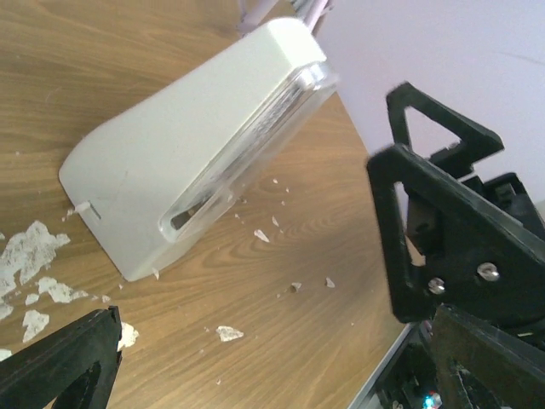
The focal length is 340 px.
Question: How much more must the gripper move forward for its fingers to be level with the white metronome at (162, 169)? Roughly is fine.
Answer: around 5 in

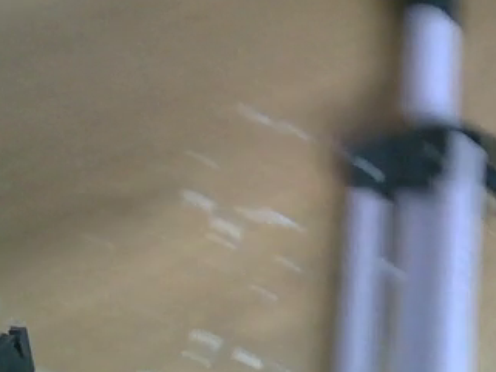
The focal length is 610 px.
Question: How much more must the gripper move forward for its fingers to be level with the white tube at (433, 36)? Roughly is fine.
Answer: around 7 in

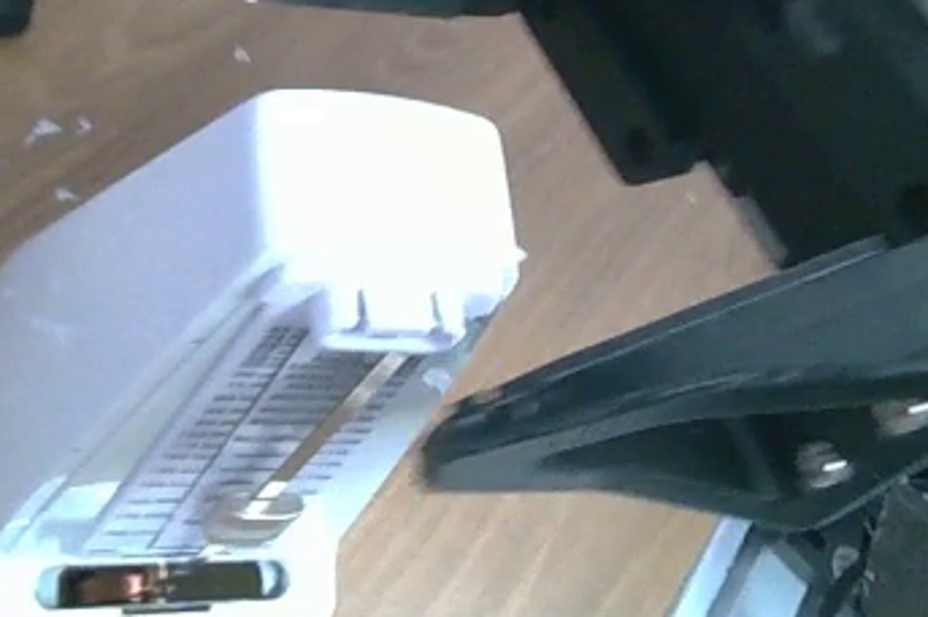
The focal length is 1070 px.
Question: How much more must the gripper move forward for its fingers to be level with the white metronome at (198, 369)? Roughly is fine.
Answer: around 2 in

